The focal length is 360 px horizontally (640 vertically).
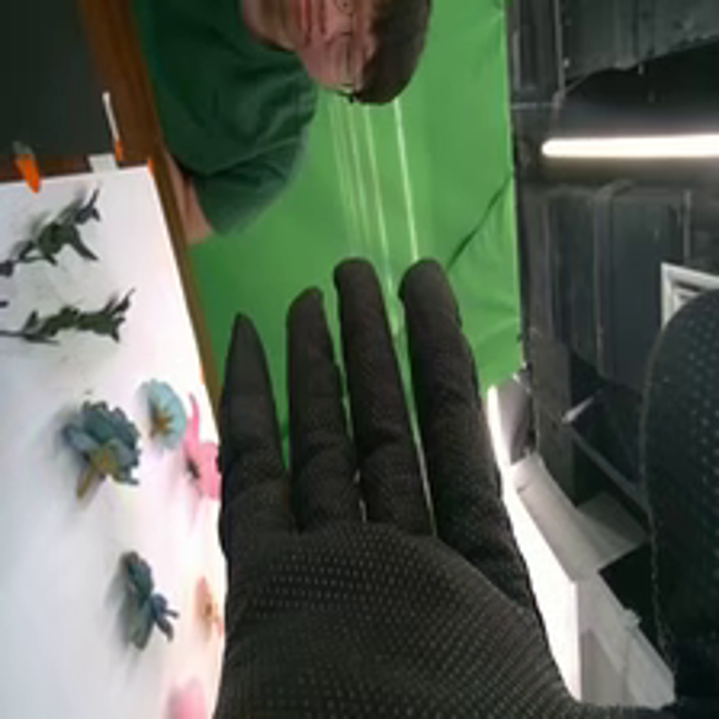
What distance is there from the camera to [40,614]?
19.1cm

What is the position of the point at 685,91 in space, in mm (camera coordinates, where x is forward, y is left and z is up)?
(1828, -1636, 759)

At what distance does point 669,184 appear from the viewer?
1.893 meters

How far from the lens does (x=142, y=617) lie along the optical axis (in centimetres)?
25.9

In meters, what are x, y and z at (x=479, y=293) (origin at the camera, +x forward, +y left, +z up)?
(1.665, -0.537, 0.164)

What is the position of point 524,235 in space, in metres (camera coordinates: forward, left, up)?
(3.040, -1.361, 0.574)

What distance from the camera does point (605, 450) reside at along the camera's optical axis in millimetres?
2818

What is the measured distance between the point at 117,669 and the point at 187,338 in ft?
0.812

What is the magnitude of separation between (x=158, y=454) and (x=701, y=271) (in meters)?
2.412

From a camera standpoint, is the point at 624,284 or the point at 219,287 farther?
the point at 624,284

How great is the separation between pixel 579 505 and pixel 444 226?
2.359 m

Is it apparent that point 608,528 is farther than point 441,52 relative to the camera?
Yes

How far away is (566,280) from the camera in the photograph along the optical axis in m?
2.677

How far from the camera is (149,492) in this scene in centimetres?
30.7

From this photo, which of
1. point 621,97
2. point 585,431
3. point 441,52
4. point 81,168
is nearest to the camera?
point 81,168

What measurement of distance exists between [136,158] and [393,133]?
1208 mm

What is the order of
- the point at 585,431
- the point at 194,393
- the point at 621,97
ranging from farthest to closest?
the point at 585,431, the point at 621,97, the point at 194,393

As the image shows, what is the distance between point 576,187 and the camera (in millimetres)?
2459

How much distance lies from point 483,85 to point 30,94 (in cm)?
155.4

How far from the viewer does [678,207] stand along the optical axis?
6.108ft

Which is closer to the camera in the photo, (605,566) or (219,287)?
(219,287)

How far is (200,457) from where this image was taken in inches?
14.86

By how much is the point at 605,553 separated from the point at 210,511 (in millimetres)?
3220
